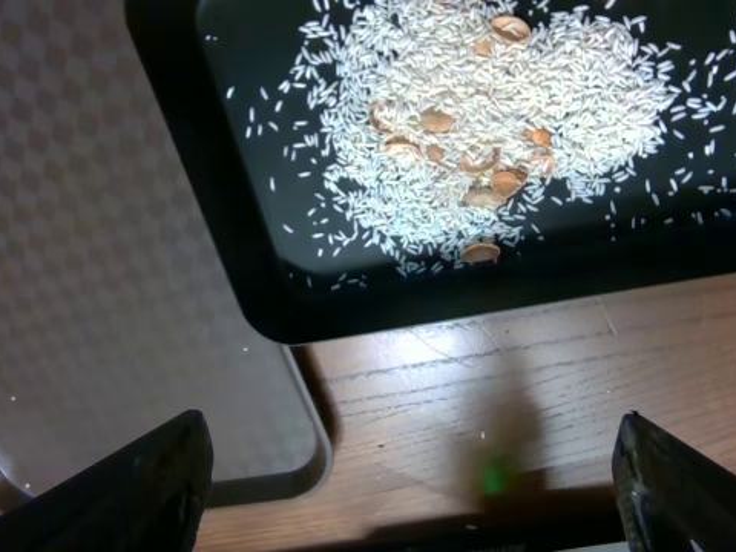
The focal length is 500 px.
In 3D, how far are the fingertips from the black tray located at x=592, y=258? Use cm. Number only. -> 19.5
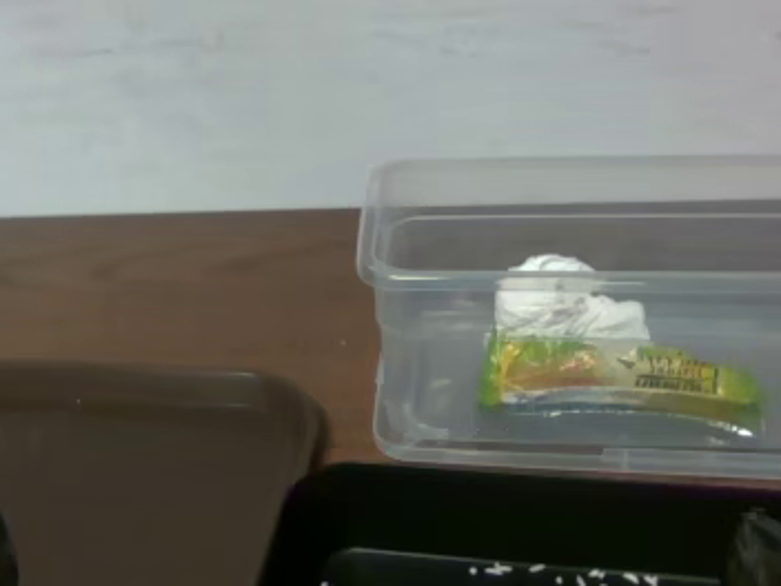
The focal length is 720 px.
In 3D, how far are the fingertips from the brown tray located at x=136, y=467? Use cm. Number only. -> 28.5
